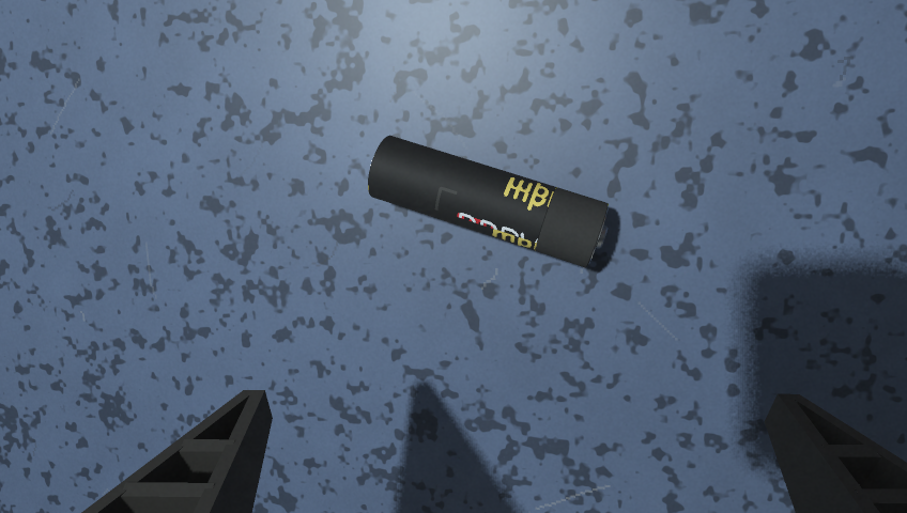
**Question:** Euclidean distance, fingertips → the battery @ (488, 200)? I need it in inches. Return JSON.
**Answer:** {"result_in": 1.7}

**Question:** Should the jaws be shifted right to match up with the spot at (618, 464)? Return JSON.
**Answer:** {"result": true}

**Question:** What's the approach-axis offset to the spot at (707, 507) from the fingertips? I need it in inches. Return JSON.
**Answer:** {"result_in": 0.5}

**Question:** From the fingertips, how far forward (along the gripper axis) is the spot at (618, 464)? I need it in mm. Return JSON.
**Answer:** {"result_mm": 20}

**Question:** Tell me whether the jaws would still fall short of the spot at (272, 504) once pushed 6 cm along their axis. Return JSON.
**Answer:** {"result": false}

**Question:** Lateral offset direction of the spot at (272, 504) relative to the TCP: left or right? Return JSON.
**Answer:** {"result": "left"}

